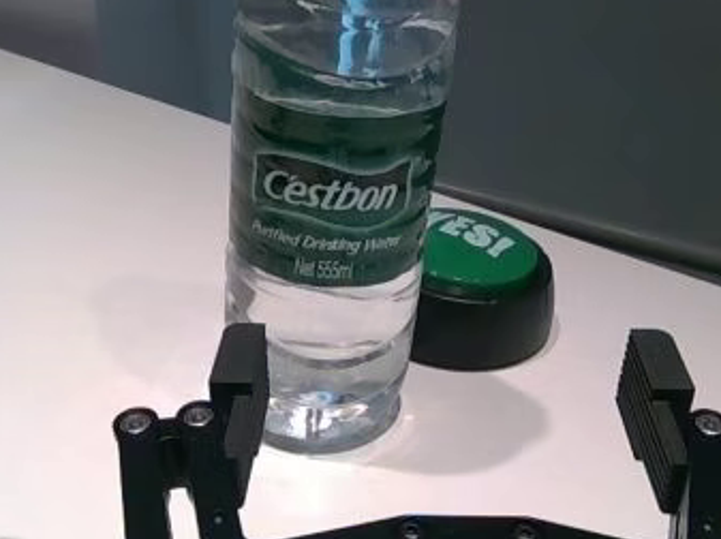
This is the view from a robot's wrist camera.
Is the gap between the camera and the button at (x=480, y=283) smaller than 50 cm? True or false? True.
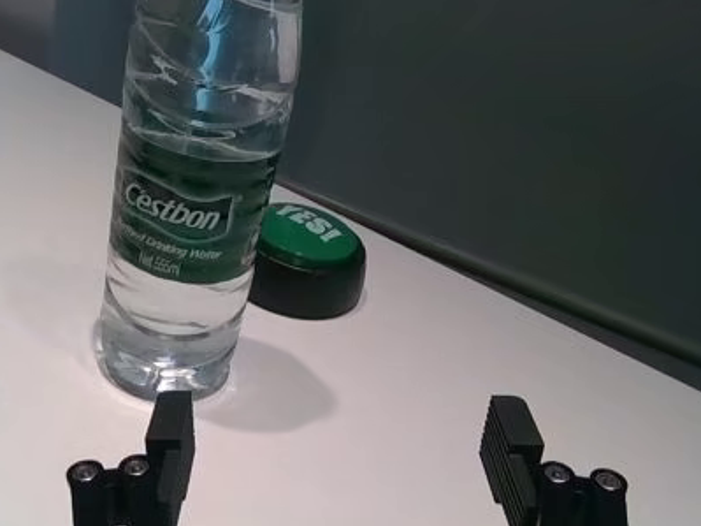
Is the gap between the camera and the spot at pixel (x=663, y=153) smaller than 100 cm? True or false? True.
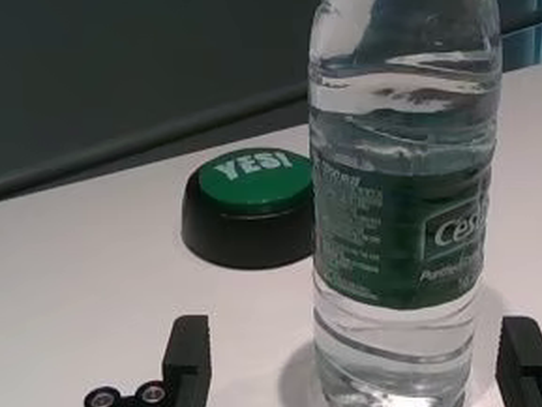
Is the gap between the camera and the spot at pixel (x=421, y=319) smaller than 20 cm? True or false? False.
